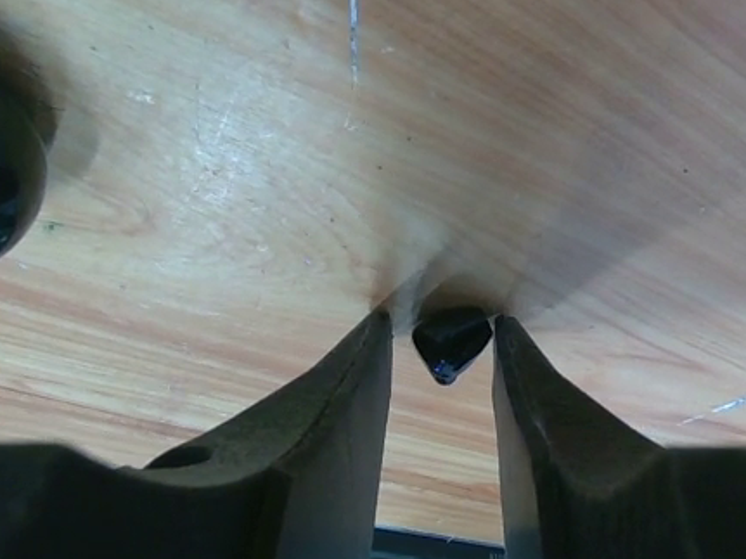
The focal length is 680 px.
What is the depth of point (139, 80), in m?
0.09
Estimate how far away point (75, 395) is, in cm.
18.3
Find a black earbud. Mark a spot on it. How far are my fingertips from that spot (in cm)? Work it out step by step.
Where the fingertips would meet: at (441, 333), depth ≈ 14.9 cm
Black earbud: at (450, 345), depth ≈ 14.3 cm
Forward = object depth - fingertip depth = 14.3 - 14.9 = -0.6 cm
Right of the fingertips ≈ 0.2 cm
Down from the fingertips ≈ 0.2 cm
Straight-line distance = √(forward² + right² + down²) = √((-0.6)² + 0.2² + 0.2²) = 0.7 cm
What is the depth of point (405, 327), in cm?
15.2
